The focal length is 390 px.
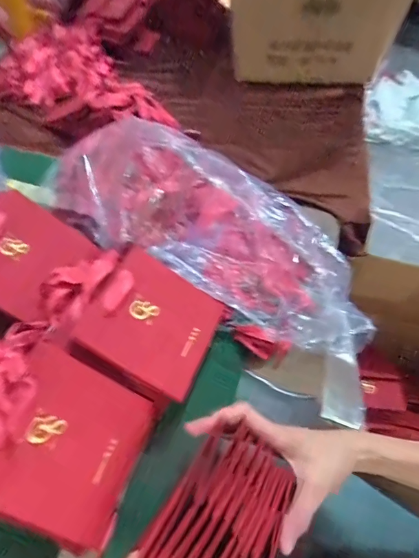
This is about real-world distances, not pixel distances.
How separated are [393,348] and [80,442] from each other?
2.288 feet

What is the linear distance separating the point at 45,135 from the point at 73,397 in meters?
0.66

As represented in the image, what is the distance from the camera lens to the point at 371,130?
5.363 ft

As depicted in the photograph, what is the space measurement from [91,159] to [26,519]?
0.45 m

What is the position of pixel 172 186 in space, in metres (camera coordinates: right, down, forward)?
(-0.055, -0.137, 0.583)

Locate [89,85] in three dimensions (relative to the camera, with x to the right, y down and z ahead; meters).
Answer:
(-0.285, -0.460, 0.939)

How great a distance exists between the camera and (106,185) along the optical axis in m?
0.59

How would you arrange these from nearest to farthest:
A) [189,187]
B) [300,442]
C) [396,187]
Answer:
[300,442]
[189,187]
[396,187]

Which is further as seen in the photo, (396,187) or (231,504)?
(396,187)

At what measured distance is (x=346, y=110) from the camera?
2.714ft

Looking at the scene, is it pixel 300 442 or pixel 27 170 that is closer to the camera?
pixel 300 442

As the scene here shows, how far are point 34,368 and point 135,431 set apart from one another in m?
0.12

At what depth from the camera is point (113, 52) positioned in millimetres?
1097

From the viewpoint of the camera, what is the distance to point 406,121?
5.272ft

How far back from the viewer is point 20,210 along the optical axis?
53.6 centimetres

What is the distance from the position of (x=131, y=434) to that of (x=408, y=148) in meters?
1.59

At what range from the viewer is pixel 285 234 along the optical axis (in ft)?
1.75

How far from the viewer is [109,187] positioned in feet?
1.93

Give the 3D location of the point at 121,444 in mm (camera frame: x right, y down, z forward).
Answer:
(-91, 171, 407)

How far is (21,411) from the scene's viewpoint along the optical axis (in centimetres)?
35.8

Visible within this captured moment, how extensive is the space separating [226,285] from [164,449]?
8.21 inches

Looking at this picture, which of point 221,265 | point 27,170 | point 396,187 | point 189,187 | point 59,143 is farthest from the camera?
point 396,187
